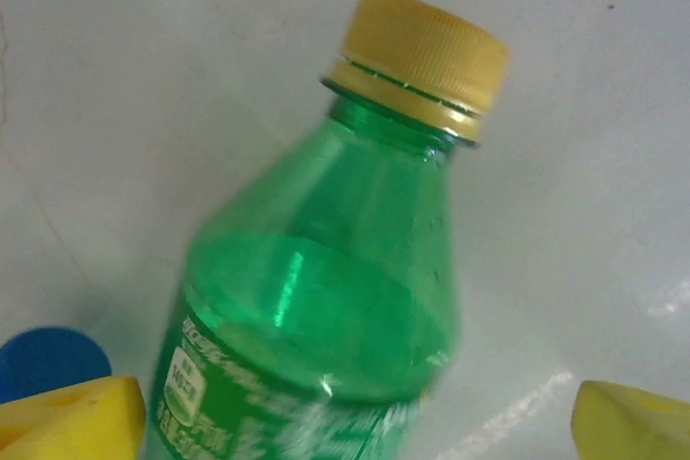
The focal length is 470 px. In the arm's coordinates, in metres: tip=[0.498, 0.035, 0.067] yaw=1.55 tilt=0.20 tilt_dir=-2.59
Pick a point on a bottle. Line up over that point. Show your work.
Bottle: pixel (311, 336)
Spot straight below the gripper: (361, 402)
Gap right in the image: about -0.008 m
Gap up in the image: about 0.020 m
Image right, in the arm's axes = (cos(yaw), sin(yaw)) = (cos(1.55), sin(1.55)) = (0.021, 1.000)
Image up, in the arm's axes = (-sin(yaw), cos(yaw)) = (-1.000, 0.021)
Move = gap right * image right + gap up * image up = -0.008 * (0.021, 1.000) + 0.020 * (-1.000, 0.021) = (-0.020, -0.008) m
Goal = tip + move = (0.498, 0.035) + (-0.020, -0.008) = (0.478, 0.027) m
Length of the move = sqrt((-0.020)^2 + (-0.008)^2) = 0.022 m
Lined up to begin with (within 0.02 m)? 0.022 >= 0.02, so no
